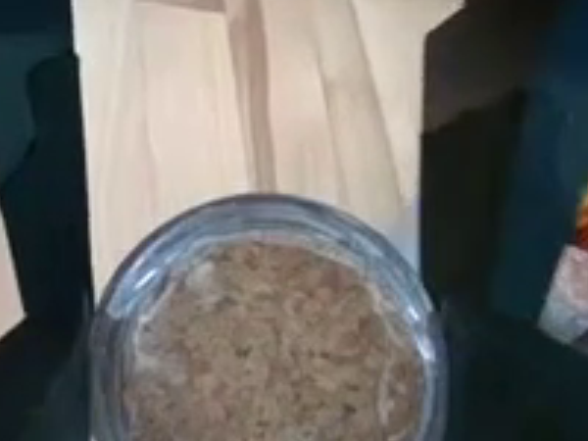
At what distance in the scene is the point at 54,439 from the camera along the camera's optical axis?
8.0 centimetres

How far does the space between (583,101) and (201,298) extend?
0.206 ft

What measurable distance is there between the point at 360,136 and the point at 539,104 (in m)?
0.34

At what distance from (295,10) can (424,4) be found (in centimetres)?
8.6

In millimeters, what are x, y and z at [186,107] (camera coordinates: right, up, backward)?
(-50, 52, -438)

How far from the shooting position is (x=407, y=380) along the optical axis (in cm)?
10.1

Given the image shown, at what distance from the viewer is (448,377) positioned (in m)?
0.10

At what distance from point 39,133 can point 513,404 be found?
0.06 metres

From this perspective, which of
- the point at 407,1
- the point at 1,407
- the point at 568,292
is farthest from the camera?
the point at 407,1

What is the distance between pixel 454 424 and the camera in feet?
0.33

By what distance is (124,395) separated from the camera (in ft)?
0.32

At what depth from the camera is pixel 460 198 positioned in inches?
5.71

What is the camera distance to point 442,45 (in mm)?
164

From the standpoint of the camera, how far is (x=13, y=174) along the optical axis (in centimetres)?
11.5

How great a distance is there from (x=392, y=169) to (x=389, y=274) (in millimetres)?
373

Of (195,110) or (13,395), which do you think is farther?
(195,110)

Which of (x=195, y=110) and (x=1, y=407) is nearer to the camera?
(x=1, y=407)

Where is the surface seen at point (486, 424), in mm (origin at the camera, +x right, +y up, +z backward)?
(17, -19, -92)

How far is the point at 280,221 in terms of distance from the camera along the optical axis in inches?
4.06

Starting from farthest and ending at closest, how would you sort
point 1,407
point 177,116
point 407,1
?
point 407,1
point 177,116
point 1,407

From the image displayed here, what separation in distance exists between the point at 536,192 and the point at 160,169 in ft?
0.98

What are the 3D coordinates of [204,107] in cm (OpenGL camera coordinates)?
(-4.3, 5.3, -44.2)
